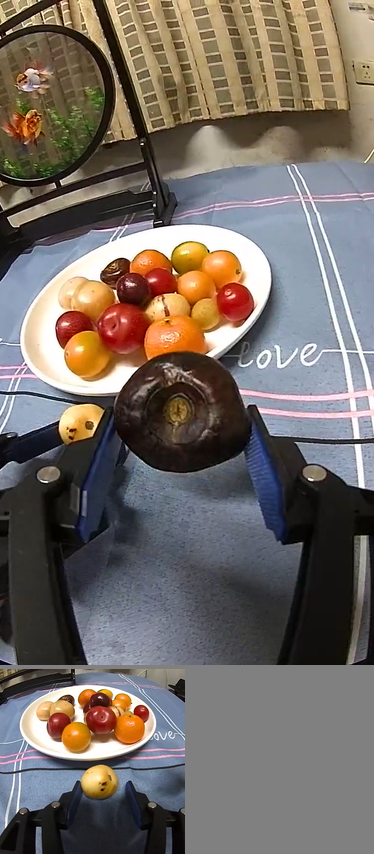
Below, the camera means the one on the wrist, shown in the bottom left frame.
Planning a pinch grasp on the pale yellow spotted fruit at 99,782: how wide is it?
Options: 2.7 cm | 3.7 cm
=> 3.7 cm
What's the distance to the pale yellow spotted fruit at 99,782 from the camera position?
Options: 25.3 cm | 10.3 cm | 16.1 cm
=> 10.3 cm
